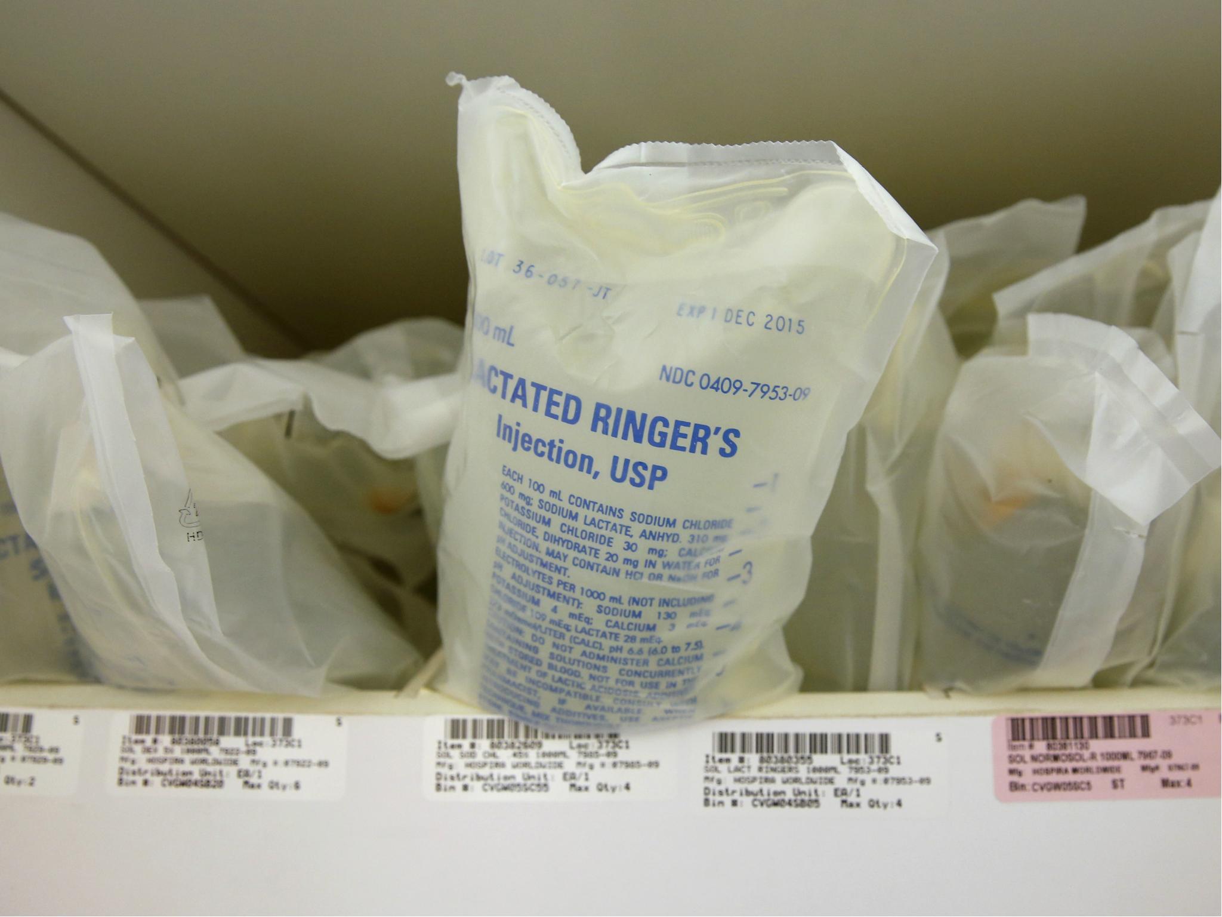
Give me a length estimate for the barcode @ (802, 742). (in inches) Around 2.4 in long.
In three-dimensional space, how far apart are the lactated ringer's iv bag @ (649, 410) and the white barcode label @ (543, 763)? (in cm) My estimate is 14.2 cm.
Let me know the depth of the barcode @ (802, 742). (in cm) Roughly 35.9 cm from the viewpoint.
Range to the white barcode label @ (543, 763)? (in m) 0.357 m or so.
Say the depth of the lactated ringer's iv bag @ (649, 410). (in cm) I'd estimate 29.1 cm.
